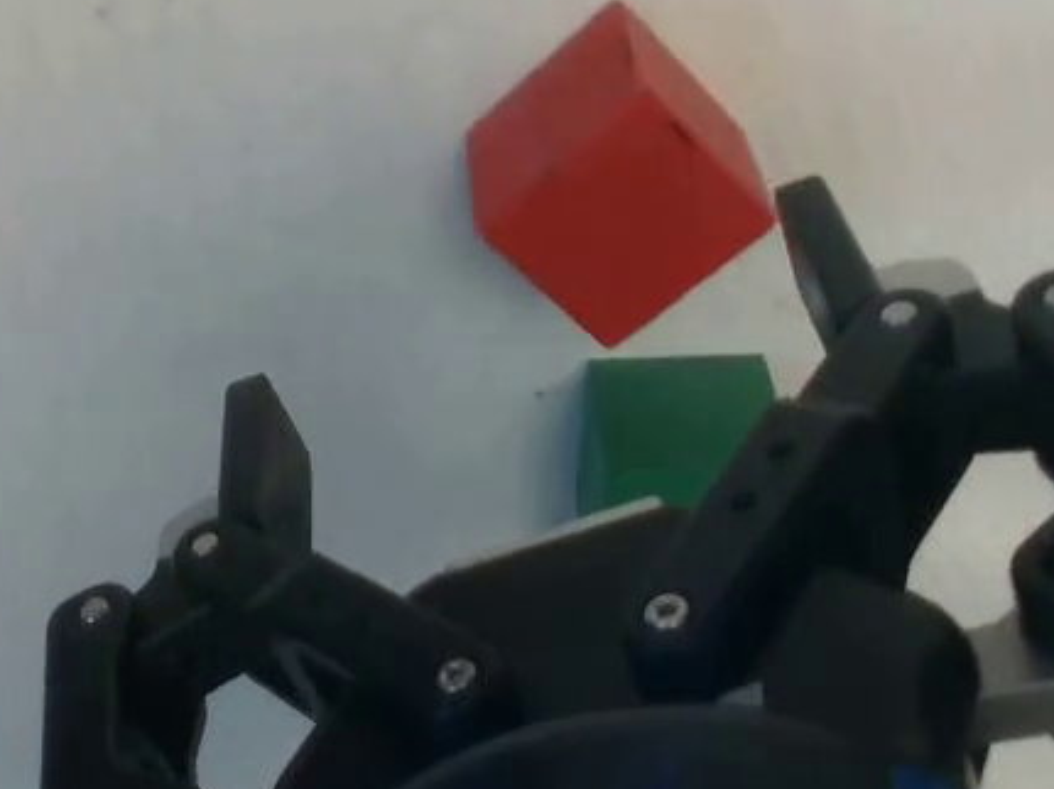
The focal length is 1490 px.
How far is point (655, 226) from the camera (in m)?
0.335
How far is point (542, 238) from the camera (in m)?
0.337
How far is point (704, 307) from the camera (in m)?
0.406
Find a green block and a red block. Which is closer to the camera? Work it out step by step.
Green block: pixel (667, 422), depth ≈ 39.8 cm
Red block: pixel (618, 182), depth ≈ 32.8 cm
Depths: 32.8 < 39.8
Closer: red block
